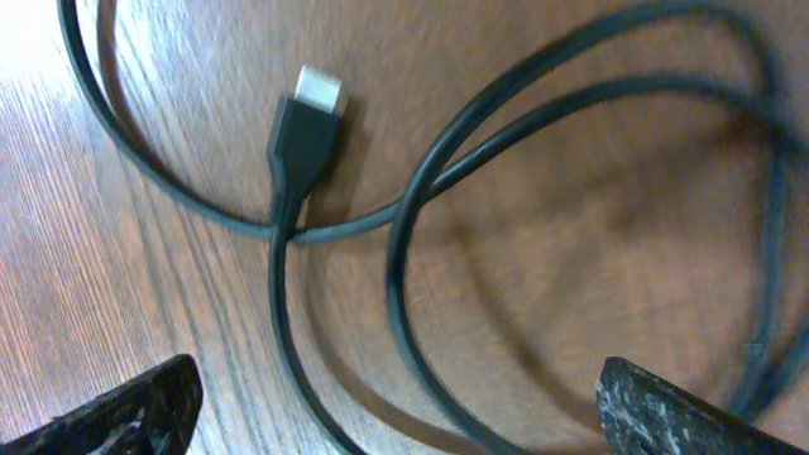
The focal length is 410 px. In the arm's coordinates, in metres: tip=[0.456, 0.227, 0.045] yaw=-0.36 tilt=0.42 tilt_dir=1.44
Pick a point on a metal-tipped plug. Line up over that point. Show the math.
Metal-tipped plug: pixel (307, 116)
Spot straight below the gripper: (415, 321)
Offset right in the picture ≈ -0.036 m
Offset up in the picture ≈ 0.069 m
Picture right, in the arm's axes = (cos(yaw), sin(yaw)) = (cos(-0.36), sin(-0.36)) = (0.936, -0.352)
Picture up, in the arm's axes = (-sin(yaw), cos(yaw)) = (0.352, 0.936)
Move = offset right × picture right + offset up × picture up = -0.036 × (0.936, -0.352) + 0.069 × (0.352, 0.936) = (-0.009, 0.077) m
New position = tip + move = (0.456, 0.227) + (-0.009, 0.077) = (0.447, 0.304) m
Distance to move = √((-0.009)² + 0.077²) = 0.078 m
Lined up before the move (within 0.02 m)? 0.078 ≥ 0.02, so no
